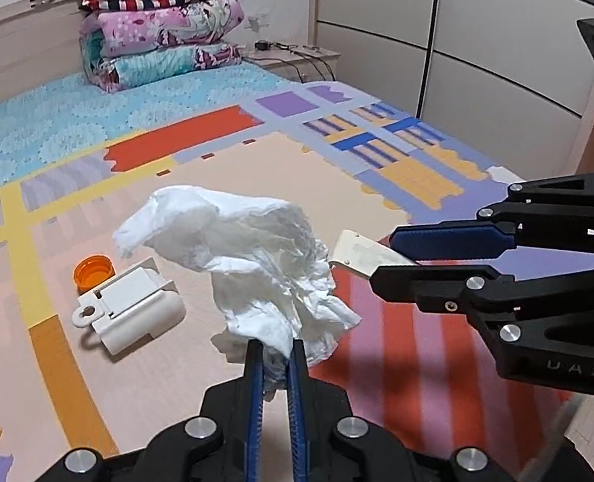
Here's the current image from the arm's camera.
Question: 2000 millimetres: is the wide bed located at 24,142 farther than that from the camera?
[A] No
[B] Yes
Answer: A

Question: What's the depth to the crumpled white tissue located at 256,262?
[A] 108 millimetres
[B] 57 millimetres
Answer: A

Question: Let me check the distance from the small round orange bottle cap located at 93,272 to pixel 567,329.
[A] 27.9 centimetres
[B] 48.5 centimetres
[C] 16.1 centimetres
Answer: A

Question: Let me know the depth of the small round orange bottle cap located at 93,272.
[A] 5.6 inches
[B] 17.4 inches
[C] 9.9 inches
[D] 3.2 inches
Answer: C

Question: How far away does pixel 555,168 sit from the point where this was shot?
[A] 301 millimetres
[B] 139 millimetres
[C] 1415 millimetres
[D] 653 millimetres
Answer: C

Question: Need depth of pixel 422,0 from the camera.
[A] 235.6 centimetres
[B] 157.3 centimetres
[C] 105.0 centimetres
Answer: B

